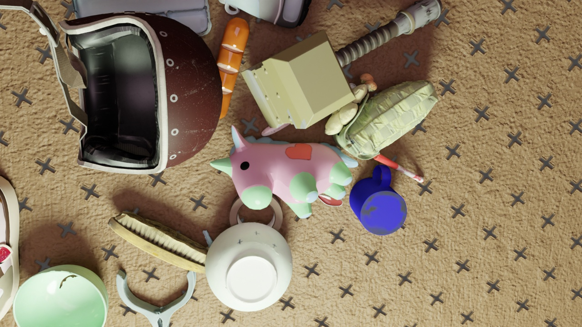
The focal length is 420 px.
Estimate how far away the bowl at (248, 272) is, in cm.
70.2
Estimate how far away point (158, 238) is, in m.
0.71
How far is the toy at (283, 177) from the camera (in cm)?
69.1
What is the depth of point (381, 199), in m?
0.69
